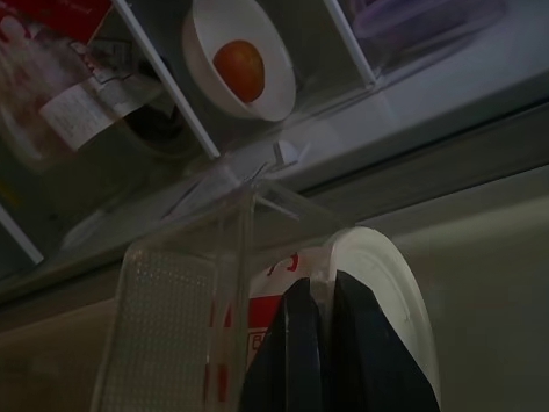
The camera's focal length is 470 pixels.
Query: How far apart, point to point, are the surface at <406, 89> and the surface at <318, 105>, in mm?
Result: 106
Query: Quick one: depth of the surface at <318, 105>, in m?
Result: 0.391
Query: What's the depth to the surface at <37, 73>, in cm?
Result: 40.1
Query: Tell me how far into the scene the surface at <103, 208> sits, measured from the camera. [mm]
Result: 521
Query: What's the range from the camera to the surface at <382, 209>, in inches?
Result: 9.7
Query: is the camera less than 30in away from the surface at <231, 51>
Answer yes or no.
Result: yes
